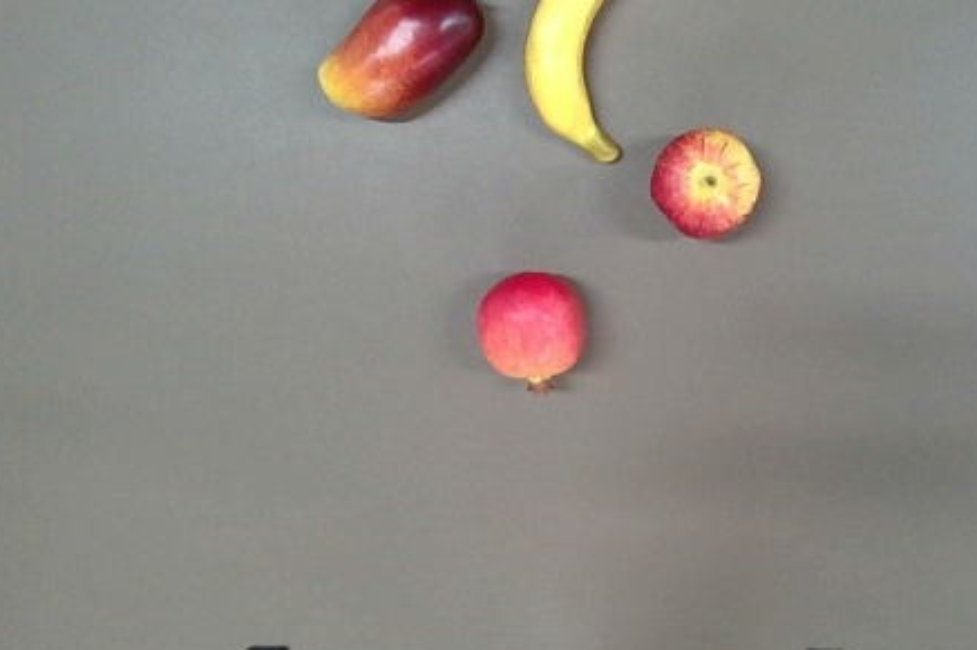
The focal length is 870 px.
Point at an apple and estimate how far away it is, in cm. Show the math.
Pixel: (707, 179)
Edges: (669, 144), (744, 220)
Span in the image = √((744 − 669)² + (220 − 144)²) = 107 px
Real span ≈ 7.1 cm
Depth = focal length × real span / span in the image = 870 × 7.1 / 107 = 57.7 cm
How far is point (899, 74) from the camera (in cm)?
61.2
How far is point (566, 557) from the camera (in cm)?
69.9
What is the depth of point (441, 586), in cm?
71.0
